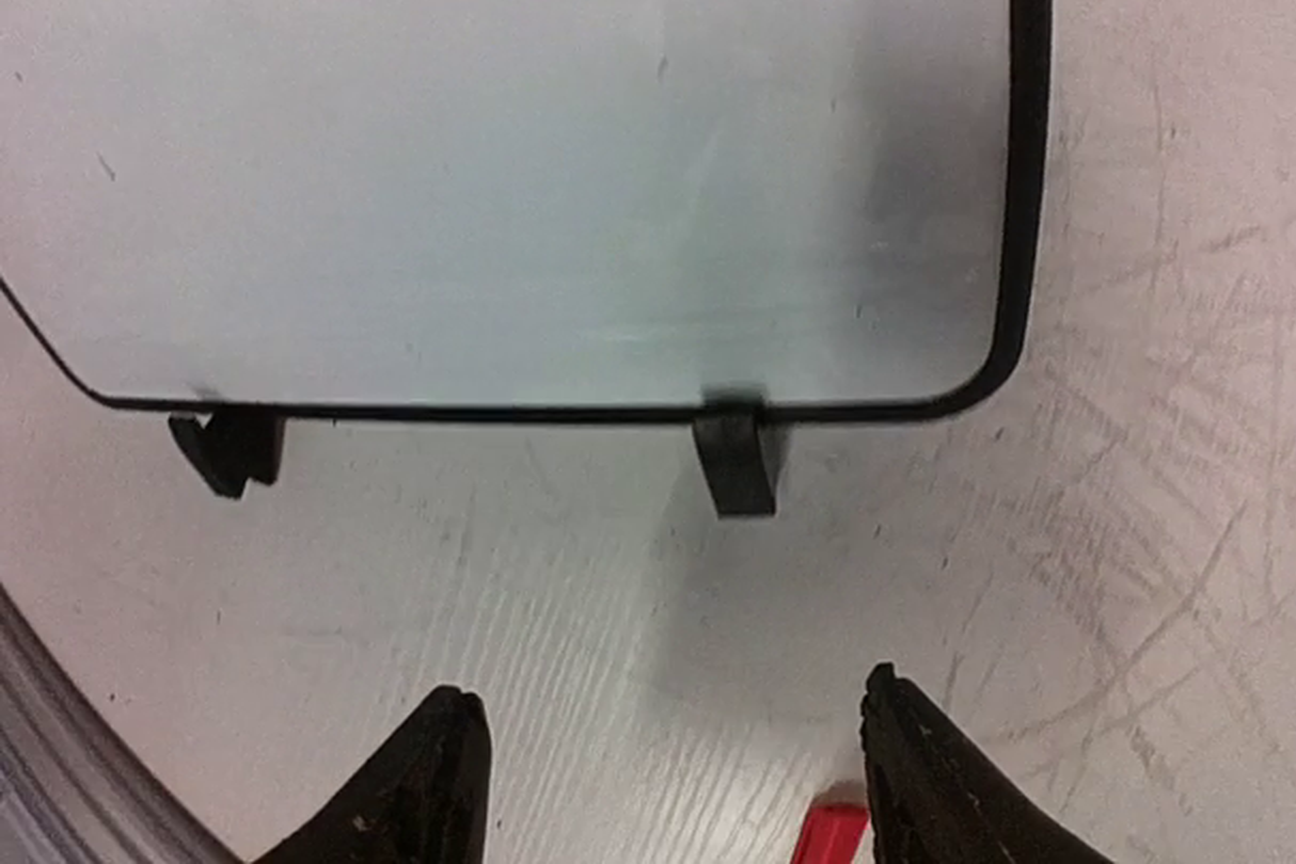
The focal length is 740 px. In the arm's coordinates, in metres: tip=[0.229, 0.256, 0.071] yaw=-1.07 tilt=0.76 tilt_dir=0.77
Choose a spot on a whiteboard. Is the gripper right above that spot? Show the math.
Whiteboard: pixel (400, 122)
Spot straight below the gripper: (757, 647)
Gap right in the image ≈ -0.047 m
Gap up in the image ≈ 0.094 m
Image right, in the arm's axes = (cos(yaw), sin(yaw)) = (cos(-1.07), sin(-1.07)) = (0.480, -0.877)
Image up, in the arm's axes = (-sin(yaw), cos(yaw)) = (0.877, 0.480)
Move = gap right × image right + gap up × image up = -0.047 × (0.480, -0.877) + 0.094 × (0.877, 0.480) = (0.060, 0.086) m
New position = tip + move = (0.229, 0.256) + (0.060, 0.086) = (0.289, 0.342) m
Distance to move = √(0.060² + 0.086²) = 0.105 m
Lined up (within 0.02 m)? 0.105 ≥ 0.02, so no
